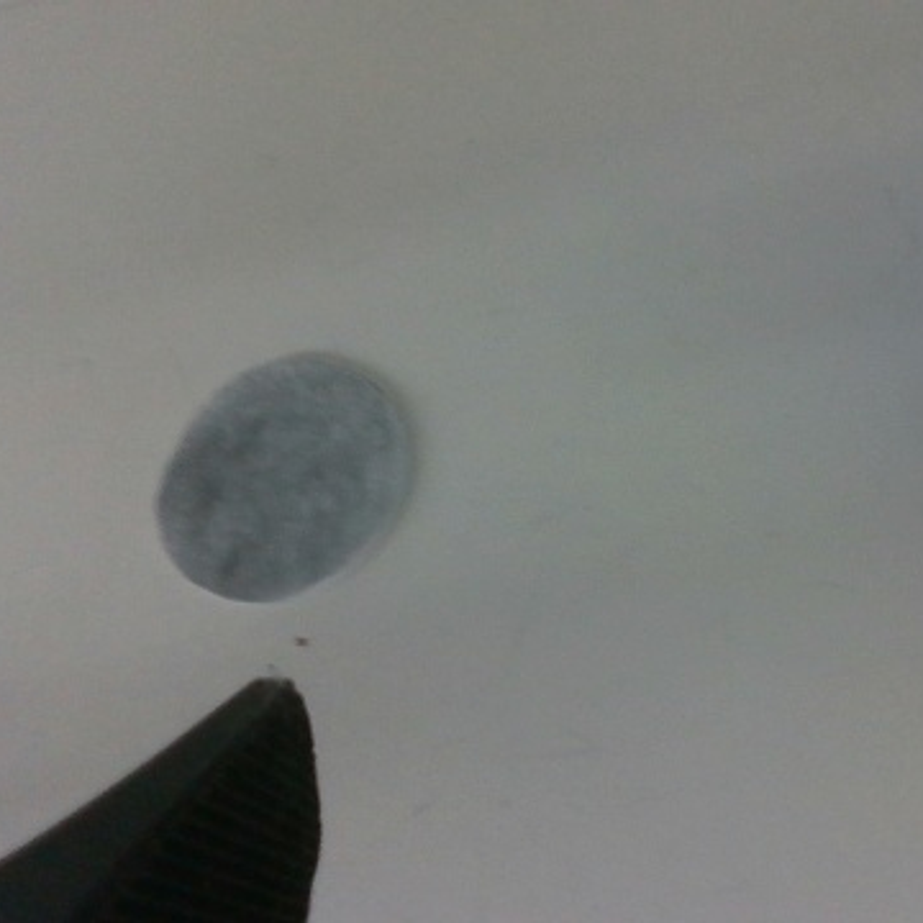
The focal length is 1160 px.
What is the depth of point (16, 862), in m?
0.082
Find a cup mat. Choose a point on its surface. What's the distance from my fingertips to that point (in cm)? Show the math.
Where the fingertips would meet: pixel (657, 780), depth ≈ 11.9 cm
Cup mat: pixel (285, 475), depth ≈ 39.3 cm
Ahead = object depth - fingertip depth = 39.3 - 11.9 = 27.4 cm
Right of the fingertips ≈ -10.9 cm
Down from the fingertips ≈ -2.9 cm
Distance = sqrt(ahead^2 + right^2 + down^2) = sqrt(27.4^2 + (-10.9)^2 + (-2.9)^2) = 29.6 cm
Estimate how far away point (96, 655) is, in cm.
38.3
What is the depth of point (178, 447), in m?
0.411
